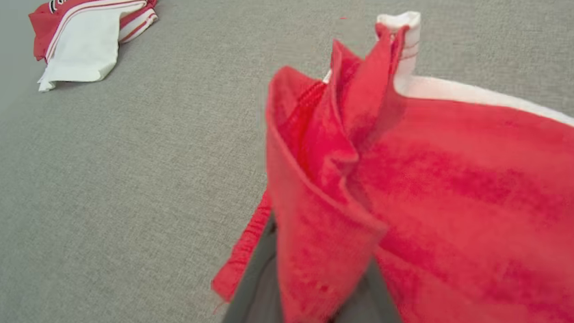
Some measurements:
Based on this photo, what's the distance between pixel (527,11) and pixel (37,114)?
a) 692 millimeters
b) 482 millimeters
b
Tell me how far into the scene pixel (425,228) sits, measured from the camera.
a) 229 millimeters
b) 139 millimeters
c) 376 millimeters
b
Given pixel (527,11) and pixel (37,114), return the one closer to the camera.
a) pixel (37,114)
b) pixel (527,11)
b
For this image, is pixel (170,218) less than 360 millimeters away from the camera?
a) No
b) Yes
b
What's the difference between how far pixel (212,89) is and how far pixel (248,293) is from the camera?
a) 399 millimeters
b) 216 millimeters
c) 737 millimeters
b
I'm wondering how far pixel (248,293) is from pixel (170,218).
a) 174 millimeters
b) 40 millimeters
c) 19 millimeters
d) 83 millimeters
a
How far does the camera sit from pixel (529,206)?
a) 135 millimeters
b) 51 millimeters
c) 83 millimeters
a
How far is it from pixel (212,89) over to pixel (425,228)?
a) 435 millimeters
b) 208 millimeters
b
